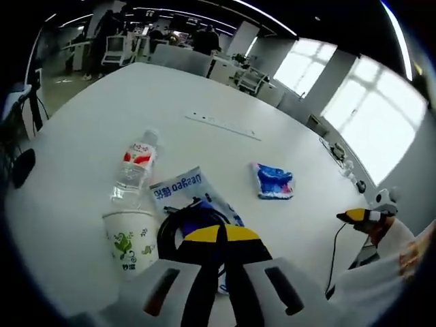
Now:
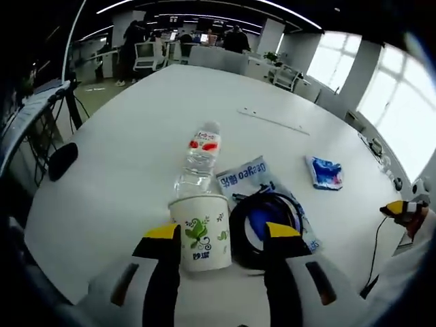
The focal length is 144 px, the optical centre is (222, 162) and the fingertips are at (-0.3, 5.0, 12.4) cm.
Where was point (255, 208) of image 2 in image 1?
[186, 220]
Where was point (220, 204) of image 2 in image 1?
[144, 220]
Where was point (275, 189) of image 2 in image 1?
[211, 201]
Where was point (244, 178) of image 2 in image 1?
[178, 190]
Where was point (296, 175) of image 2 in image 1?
[240, 184]
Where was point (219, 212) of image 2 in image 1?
[143, 228]
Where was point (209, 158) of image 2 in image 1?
[140, 172]
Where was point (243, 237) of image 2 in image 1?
[173, 249]
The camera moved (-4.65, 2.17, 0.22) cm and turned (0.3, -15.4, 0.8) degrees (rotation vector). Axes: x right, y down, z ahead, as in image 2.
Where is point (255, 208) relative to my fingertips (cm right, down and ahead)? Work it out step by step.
In image 1: (186, 220)
Lens distortion: too large to triangulate
Depth by eye ≈ 20.2 cm
Right of the camera ≈ 4.9 cm
Down from the camera ≈ 6.7 cm
From the fingertips = (right, down, depth) - fingertips = (4.9, 6.7, 20.2) - (-0.3, 5.0, 12.4) = (5.2, 1.7, 7.8) cm
If I closed now, would that point be between the fingertips? no
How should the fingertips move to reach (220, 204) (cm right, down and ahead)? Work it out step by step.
In image 1: (144, 220)
Lens distortion: too large to triangulate
Depth by eye ≈ 15.3 cm
Right of the camera = (x - centre x) × depth / focal length = (220 - 222) × 15.3 / 144 = -0.2 cm
Down from the camera = (y - centre y) × depth / focal length = (204 - 162) × 15.3 / 144 = 4.5 cm
From the fingertips = (right, down, depth) - fingertips = (-0.2, 4.5, 15.3) - (-0.3, 5.0, 12.4) = (0.1, -0.5, 2.9) cm
If I closed now, would that point be between the fingertips? no
